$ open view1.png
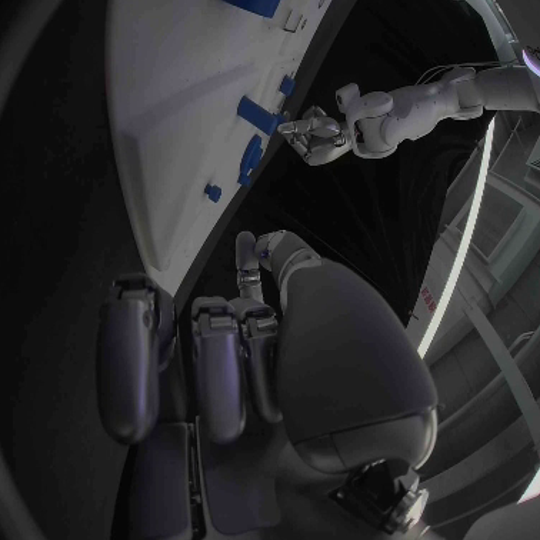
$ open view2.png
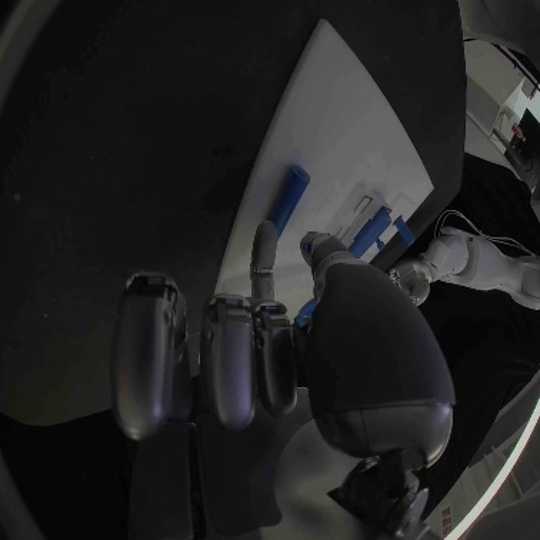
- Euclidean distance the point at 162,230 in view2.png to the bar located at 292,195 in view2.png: 8.5 centimeters
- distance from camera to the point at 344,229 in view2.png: 19.9 centimeters
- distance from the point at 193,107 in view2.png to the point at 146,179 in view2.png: 3.8 centimeters
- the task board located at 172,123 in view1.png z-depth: 8.2 centimeters
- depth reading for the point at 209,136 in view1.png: 13.1 centimeters
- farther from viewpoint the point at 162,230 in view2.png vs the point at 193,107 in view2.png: the point at 162,230 in view2.png
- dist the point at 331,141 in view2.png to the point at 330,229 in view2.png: 9.2 centimeters
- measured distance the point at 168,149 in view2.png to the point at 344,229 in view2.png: 17.7 centimeters
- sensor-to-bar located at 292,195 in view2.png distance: 11.9 centimeters
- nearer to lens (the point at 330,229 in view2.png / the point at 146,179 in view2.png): the point at 146,179 in view2.png
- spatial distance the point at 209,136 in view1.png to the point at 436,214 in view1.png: 156.6 centimeters
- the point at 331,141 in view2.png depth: 11.8 centimeters
